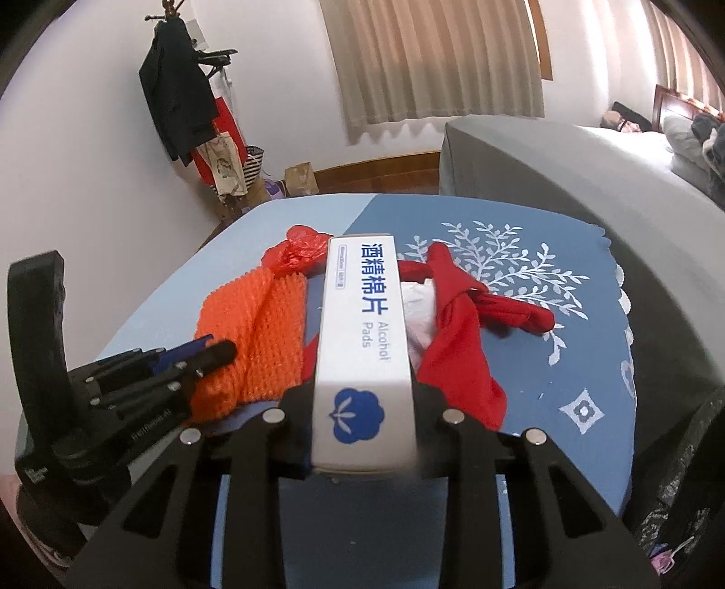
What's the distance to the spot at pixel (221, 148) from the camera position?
about 1.100 metres

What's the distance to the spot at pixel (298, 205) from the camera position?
about 0.452 metres

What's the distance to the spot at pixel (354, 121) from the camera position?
about 1.633 metres

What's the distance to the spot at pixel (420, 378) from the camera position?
about 0.124 metres

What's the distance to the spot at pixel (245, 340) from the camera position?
about 0.188 metres

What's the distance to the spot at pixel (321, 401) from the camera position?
about 0.083 metres

